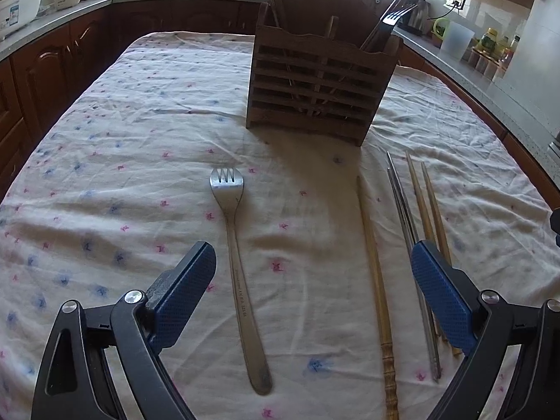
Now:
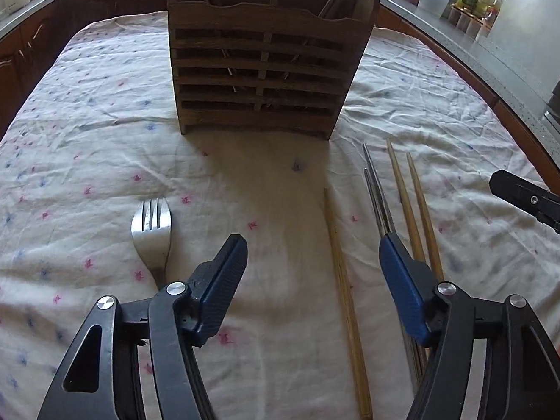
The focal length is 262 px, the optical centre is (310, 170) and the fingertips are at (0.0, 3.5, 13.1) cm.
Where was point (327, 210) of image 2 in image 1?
[359, 190]
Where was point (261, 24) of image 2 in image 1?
[320, 50]
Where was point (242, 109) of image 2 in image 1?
[297, 113]
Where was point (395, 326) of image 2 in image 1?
[410, 280]
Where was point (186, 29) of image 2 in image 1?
[266, 46]
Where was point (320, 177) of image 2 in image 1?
[354, 168]
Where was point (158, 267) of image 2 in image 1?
[231, 208]
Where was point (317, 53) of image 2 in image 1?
[358, 76]
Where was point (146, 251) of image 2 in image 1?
[222, 194]
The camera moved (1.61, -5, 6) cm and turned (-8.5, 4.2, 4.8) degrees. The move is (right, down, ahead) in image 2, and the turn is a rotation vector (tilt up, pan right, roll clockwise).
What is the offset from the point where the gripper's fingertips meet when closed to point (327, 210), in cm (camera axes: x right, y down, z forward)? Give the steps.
Same point in image 1: (359, 190)
Lens distortion: small
Corrected for the turn = (359, 190) rotated by (8.5, -4.2, -4.8) degrees = (339, 148)
Disparity in y = 148 - 210 = -62 px
Pixels from centre = 148 - 170 = -22 px
Depth = (focal length * move down - pixels from centre * move ahead) / disparity = (262 * (-5) - (-22) * 6) / (-62) = (-1310 - (-132)) / (-62) = -1178 / (-62) = 19.0 cm
Right of the camera = (x - centre x) * depth / focal length = (327 - 310) * 19.0 / 262 = 1.2 cm
Down from the camera = (y - centre y) * depth / focal length = (210 - 170) * 19.0 / 262 = 2.9 cm
Offset = (right, down, depth) - fingertips = (1.2, 2.9, 19.0) - (0.0, 3.5, 13.1) = (1.2, -0.6, 5.9) cm
Between the fingers? no
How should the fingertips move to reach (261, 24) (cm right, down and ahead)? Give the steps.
Same point in image 1: (320, 50)
Lens distortion: too large to triangulate
Depth ≈ 15.3 cm
Right of the camera ≈ -3.3 cm
Down from the camera ≈ -9.7 cm
Offset = (right, down, depth) - fingertips = (-3.3, -9.7, 15.3) - (0.0, 3.5, 13.1) = (-3.3, -13.2, 2.2) cm
Between the fingers? no
